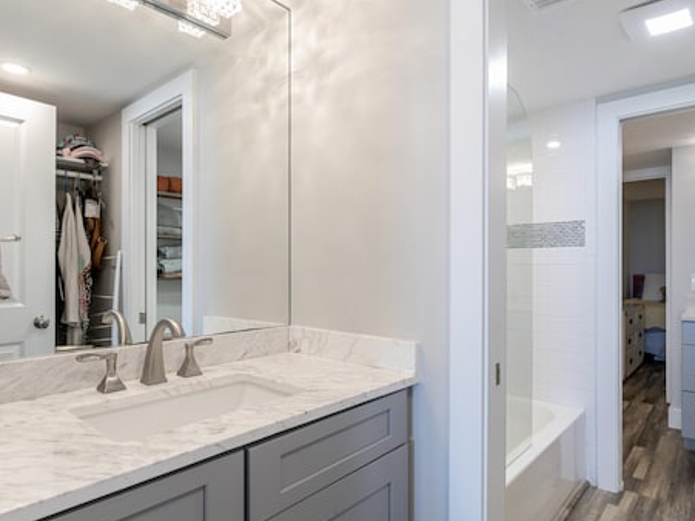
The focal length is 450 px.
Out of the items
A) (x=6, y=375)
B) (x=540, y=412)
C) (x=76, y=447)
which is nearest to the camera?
(x=76, y=447)

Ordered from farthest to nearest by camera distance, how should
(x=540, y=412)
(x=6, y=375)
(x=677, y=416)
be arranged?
(x=677, y=416), (x=540, y=412), (x=6, y=375)

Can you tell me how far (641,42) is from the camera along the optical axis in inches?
80.2

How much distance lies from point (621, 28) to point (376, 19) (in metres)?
1.20

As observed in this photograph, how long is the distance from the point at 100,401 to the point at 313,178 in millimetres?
995

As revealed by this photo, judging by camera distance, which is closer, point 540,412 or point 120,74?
point 120,74

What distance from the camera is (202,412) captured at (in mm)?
1314

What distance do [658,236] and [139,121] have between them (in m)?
6.48

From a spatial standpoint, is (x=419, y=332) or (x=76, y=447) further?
(x=419, y=332)

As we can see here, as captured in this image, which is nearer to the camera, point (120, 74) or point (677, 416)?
point (120, 74)

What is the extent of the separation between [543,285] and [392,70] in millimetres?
1915

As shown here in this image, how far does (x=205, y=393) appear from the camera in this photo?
1.33 m

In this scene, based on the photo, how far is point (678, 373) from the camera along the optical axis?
144 inches

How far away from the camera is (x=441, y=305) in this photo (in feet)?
4.35

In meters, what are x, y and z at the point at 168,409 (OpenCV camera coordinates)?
(-0.49, 0.41, 1.24)

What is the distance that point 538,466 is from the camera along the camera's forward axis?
1.97 meters

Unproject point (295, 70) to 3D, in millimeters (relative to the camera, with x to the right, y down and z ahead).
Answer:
(-199, -728, 1761)

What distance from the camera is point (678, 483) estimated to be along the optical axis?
101 inches

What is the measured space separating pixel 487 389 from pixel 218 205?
45.1 inches

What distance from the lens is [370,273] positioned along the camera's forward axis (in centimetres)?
149

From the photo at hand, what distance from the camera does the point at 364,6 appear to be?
60.8 inches

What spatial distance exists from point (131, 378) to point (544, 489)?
1849 millimetres

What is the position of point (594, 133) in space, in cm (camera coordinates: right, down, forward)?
(146, -75, 268)
